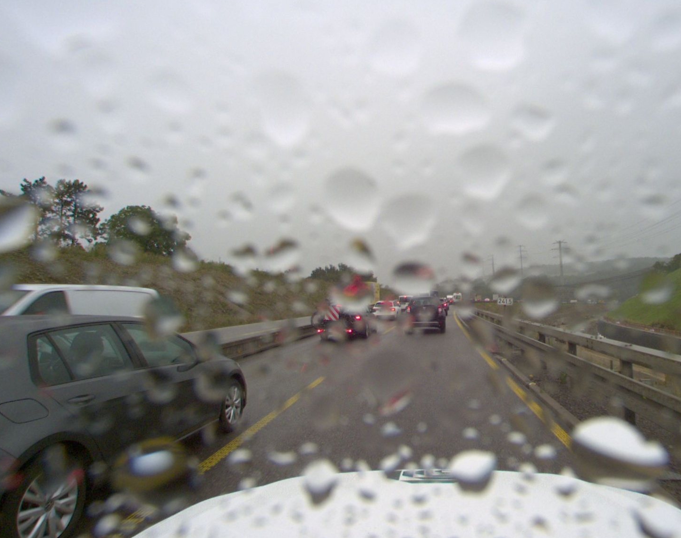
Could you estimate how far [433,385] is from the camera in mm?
7634

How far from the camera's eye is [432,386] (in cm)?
754

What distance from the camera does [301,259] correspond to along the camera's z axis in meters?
16.5

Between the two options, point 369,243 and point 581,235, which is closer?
point 581,235

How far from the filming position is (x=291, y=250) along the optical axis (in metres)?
16.3

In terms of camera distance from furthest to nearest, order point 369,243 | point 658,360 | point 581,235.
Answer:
point 369,243 → point 581,235 → point 658,360

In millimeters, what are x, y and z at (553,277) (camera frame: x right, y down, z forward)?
(7317, 252, 14618)

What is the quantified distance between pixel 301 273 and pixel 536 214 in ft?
27.3

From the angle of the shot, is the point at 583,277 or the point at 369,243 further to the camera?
the point at 369,243

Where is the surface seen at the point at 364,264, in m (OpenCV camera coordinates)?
(0.99, -0.12, 16.41)

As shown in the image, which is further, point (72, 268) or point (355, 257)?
point (72, 268)

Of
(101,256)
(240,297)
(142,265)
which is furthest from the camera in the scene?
(240,297)

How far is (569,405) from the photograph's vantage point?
5.47m

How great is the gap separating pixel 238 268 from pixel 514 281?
54211 millimetres

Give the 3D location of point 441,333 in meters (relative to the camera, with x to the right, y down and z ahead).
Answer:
(4.33, 2.64, 18.50)

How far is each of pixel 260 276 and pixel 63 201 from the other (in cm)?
2475

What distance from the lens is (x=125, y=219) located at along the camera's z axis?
8447cm

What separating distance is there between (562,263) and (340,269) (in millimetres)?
7686

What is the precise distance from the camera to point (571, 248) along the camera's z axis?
14294 mm

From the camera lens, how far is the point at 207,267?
5799cm

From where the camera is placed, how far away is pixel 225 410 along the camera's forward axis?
17.6ft

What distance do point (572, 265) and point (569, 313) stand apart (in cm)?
161

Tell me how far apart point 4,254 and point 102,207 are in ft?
109
